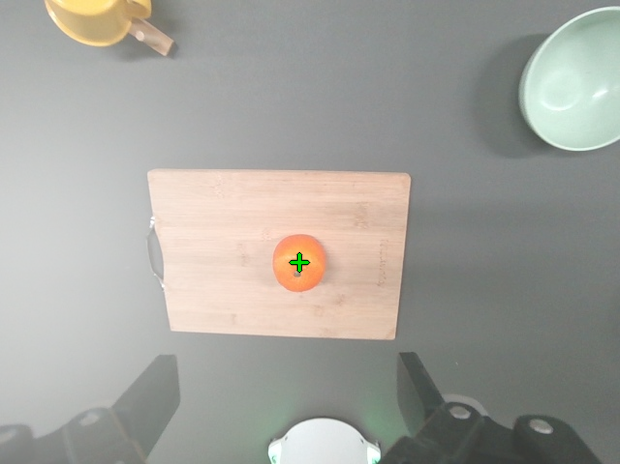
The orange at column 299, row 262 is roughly 0.065 meters across.
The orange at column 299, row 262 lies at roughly 0.444 meters from the camera.
